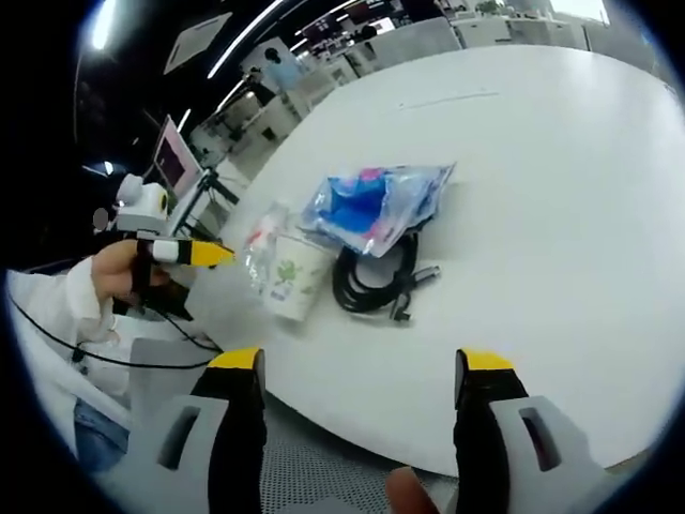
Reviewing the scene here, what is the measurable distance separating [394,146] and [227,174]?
1.99 meters

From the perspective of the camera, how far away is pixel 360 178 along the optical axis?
291mm

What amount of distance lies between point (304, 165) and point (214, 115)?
16.164ft

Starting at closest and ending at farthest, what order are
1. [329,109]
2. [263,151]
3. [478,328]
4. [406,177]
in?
[478,328], [406,177], [329,109], [263,151]

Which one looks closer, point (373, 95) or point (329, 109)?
point (373, 95)

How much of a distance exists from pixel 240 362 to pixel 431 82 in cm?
67.8

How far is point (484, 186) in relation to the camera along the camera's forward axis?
0.725 feet

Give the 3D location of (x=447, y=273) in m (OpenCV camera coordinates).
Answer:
(0.085, 0.021, 0.195)

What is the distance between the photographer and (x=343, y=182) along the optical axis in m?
0.28

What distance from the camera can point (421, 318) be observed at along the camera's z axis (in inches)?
7.31

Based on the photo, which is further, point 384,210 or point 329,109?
point 329,109

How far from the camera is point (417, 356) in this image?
16.8 centimetres

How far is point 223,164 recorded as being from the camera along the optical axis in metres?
1.75

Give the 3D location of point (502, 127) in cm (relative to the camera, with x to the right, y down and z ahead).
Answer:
(22.3, -18.5, 25.2)

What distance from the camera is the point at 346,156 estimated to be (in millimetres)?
422

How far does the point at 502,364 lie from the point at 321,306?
0.20 meters

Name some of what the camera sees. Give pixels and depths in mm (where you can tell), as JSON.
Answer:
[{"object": "bottle", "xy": [257, 244], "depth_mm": 304}, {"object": "coiled black cable", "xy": [369, 281]}, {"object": "cup", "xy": [291, 276], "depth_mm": 223}]

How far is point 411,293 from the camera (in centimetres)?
20.3
